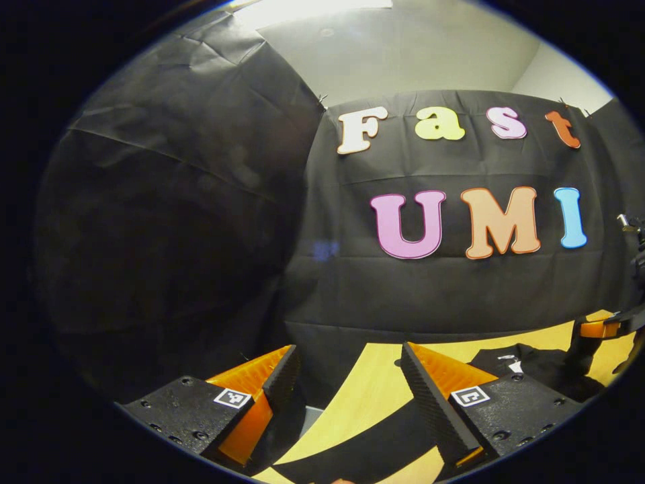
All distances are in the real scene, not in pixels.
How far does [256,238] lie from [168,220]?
35.1 centimetres

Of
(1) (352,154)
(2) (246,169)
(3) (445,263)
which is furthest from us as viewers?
(1) (352,154)

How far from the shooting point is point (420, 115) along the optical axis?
30.35 inches

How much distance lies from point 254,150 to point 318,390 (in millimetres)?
1322

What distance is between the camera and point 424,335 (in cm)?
71.7

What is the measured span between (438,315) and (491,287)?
248mm

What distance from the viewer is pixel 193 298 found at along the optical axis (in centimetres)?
41.8

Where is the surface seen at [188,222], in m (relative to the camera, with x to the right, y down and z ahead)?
(-0.299, -0.048, 0.403)

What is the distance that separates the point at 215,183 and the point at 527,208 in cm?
104.8

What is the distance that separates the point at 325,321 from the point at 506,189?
3.353ft

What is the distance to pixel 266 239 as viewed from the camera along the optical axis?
74.2cm

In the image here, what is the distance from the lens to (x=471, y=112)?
2.064 feet

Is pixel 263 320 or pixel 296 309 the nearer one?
pixel 263 320

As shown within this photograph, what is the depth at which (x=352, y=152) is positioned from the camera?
945 mm

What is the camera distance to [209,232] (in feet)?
1.553

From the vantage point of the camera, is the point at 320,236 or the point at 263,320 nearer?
the point at 263,320

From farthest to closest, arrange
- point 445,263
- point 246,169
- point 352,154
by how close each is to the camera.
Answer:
point 352,154 → point 445,263 → point 246,169

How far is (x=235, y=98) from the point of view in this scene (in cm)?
43.4

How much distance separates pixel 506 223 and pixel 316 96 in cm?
114.1

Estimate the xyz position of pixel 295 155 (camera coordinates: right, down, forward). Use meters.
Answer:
(-0.126, -0.427, 0.860)

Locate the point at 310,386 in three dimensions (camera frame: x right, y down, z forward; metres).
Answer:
(-0.104, 0.921, 0.945)

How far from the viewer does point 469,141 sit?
0.653 meters

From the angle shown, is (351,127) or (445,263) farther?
(351,127)
